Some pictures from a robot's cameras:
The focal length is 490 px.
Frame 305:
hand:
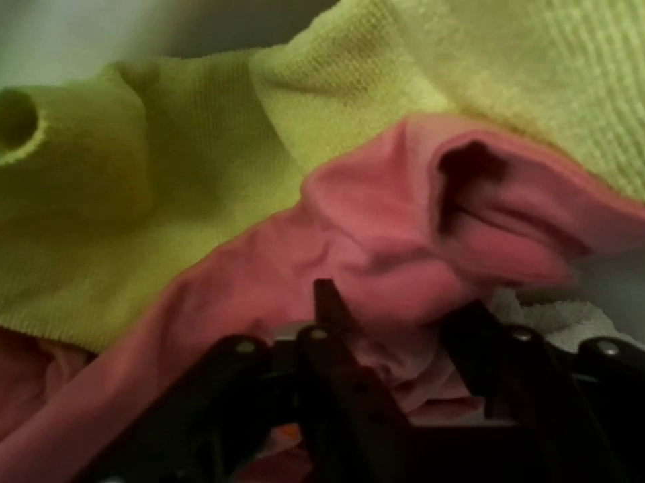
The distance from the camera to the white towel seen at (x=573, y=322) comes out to 22.0 cm.
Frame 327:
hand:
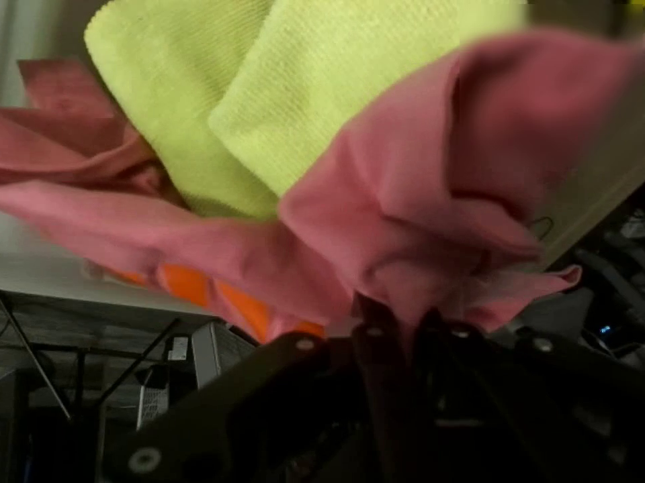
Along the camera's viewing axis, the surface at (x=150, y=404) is 242.7 cm out.
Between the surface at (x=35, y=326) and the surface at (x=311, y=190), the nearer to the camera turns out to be the surface at (x=311, y=190).
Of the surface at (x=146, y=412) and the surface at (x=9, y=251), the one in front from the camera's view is the surface at (x=9, y=251).
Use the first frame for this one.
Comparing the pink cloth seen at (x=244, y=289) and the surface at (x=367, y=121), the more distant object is the pink cloth seen at (x=244, y=289).
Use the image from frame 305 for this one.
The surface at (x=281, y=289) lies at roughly 17.7 cm from the camera.
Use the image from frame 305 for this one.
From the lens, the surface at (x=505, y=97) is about 9.2 cm away.
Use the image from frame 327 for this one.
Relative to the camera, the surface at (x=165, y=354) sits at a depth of 221.6 cm.
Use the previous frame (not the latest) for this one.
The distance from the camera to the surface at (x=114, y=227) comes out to 16.9 cm.
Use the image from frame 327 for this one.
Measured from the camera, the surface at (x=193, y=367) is 228.5 cm away.
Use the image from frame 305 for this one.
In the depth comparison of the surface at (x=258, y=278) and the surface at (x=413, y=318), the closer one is the surface at (x=413, y=318).
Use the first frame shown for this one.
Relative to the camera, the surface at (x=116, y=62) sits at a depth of 16.6 cm.
